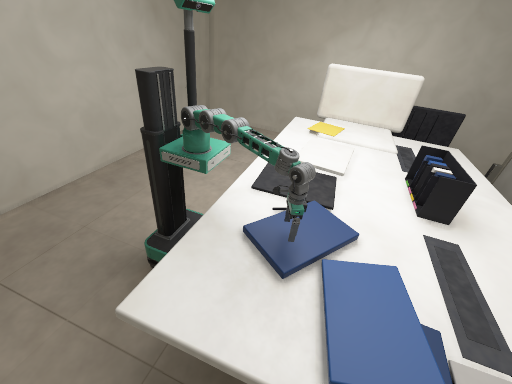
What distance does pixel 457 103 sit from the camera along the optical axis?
3.347 m

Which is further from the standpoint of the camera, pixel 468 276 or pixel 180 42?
pixel 180 42

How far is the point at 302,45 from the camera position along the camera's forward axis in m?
3.663

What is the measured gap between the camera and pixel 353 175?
1696mm

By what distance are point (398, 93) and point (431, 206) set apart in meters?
1.678

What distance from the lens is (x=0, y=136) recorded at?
189.1 cm

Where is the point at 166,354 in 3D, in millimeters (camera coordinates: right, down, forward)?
(-482, 876, 1294)

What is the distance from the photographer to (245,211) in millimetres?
1233

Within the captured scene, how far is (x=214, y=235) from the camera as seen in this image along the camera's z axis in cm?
106.8

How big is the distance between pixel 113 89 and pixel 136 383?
2.766 metres

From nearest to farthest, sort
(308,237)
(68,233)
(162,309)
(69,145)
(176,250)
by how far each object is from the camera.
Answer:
(162,309) < (176,250) < (308,237) < (68,233) < (69,145)

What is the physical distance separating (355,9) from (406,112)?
1803 millimetres

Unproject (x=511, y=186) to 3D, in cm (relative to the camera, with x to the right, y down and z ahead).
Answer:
(253.5, -5.5, 238.3)

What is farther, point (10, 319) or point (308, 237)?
point (10, 319)

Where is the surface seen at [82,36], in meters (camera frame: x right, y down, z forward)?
(-1.622, -1.454, 2.246)

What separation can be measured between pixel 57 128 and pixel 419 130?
13.059 ft

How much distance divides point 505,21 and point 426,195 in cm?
315.6

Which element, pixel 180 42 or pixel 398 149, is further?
pixel 180 42

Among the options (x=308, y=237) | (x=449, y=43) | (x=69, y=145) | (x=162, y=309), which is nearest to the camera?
(x=162, y=309)

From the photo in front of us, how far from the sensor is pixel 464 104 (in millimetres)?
3326

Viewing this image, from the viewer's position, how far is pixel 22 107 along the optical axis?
1.971 m

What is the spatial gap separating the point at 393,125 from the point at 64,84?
329.6cm

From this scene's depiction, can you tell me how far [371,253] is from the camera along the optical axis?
107.1 cm
